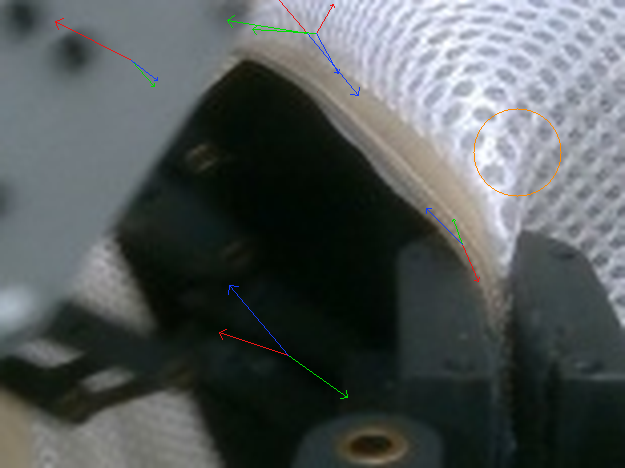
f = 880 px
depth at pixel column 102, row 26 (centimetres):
11.2
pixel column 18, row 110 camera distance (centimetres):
10.7
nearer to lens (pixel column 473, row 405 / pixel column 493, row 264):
pixel column 473, row 405
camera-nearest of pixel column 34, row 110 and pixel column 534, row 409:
pixel column 534, row 409
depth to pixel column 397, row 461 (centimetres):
6.7
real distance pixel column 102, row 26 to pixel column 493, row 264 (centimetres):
5.7
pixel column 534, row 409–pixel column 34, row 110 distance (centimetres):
6.8
